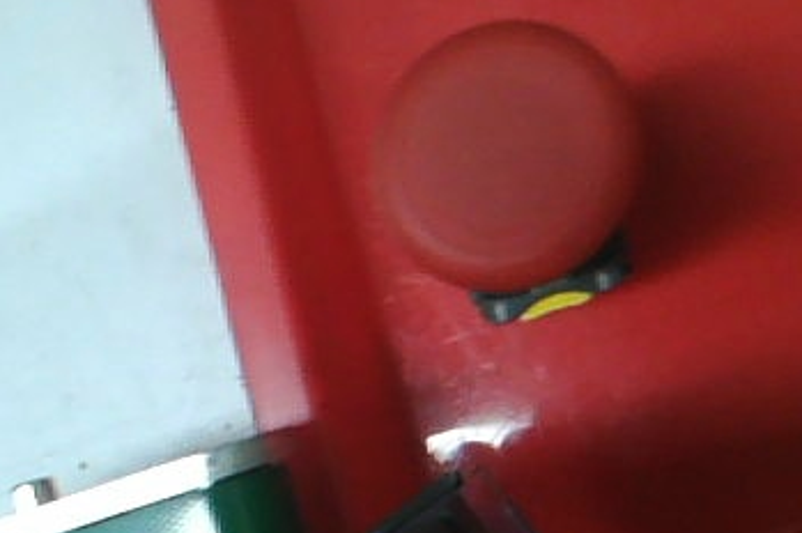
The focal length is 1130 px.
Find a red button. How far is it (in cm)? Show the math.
Position in the image: (511, 136)
Endpoints: (390, 215), (629, 96)
Size in pixels = sqrt((629 - 390)**2 + (215 - 96)**2) = 267 px
Actual size ~ 3.7 cm
Depth = focal length * actual size / size in pixels = 1130 * 3.7 / 267 = 15.7 cm
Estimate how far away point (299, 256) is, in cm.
22.0
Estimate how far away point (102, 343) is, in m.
0.26
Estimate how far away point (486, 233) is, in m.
0.16
